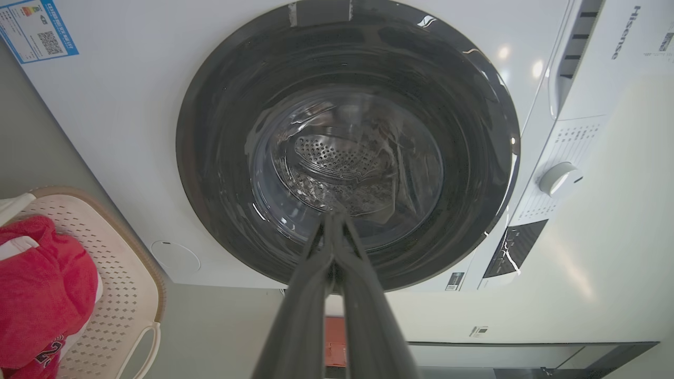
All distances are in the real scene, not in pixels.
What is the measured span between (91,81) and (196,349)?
72.0 centimetres

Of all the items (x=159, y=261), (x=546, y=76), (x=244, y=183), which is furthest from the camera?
(x=159, y=261)

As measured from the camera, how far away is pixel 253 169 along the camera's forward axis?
1.296ft

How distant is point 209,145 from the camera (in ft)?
1.147

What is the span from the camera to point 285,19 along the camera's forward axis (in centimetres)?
24.9

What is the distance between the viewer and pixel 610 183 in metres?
0.411

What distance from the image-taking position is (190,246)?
1.744 ft

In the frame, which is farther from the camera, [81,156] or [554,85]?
[81,156]

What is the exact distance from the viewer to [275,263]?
466 mm

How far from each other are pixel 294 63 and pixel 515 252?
1.691ft

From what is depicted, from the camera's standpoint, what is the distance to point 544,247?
529 millimetres

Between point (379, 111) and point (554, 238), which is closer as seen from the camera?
point (379, 111)

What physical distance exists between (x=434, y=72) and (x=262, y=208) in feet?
1.054

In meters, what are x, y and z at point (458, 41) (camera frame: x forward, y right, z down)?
(0.252, 0.123, -0.141)

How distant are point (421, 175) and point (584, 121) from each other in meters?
0.221

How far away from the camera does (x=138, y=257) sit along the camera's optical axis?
0.380m

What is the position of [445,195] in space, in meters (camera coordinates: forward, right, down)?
(0.380, 0.164, 0.020)

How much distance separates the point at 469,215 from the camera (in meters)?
0.374

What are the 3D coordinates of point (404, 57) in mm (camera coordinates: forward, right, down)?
(268, 73, -131)

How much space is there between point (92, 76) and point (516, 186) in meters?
0.630

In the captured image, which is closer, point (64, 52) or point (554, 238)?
point (64, 52)

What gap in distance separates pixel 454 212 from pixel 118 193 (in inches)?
23.17

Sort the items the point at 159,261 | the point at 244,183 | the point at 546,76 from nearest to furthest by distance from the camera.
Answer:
the point at 546,76
the point at 244,183
the point at 159,261
